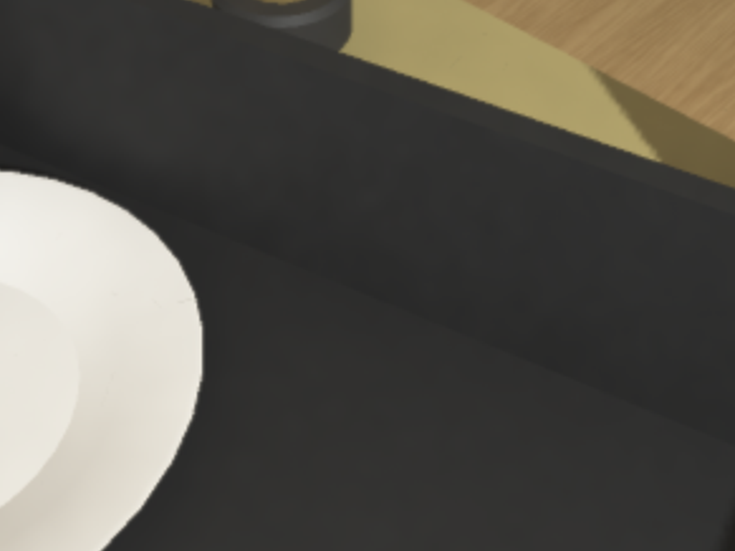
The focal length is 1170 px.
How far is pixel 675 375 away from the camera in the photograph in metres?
0.451

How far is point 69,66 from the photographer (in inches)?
20.21

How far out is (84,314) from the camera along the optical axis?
501 mm

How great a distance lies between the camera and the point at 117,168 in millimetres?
547

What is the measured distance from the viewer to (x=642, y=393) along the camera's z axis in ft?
1.535

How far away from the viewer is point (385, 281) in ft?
1.652
